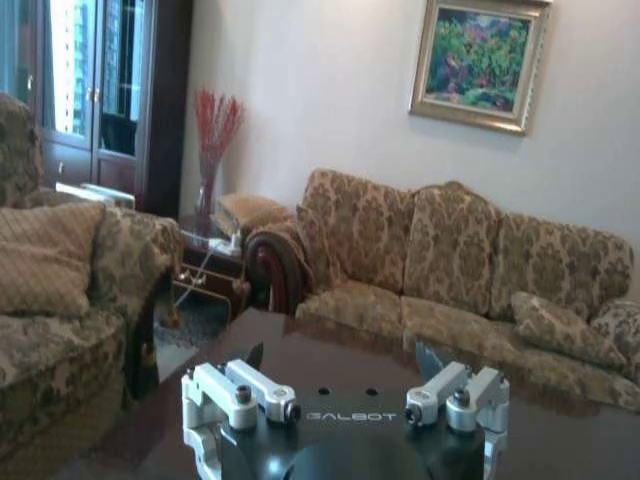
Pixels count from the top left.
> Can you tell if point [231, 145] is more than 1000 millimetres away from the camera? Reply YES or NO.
YES
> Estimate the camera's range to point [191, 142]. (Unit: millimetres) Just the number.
2766
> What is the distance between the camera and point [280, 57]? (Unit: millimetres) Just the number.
2551
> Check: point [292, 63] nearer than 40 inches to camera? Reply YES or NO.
NO
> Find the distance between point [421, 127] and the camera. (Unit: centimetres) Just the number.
239.2
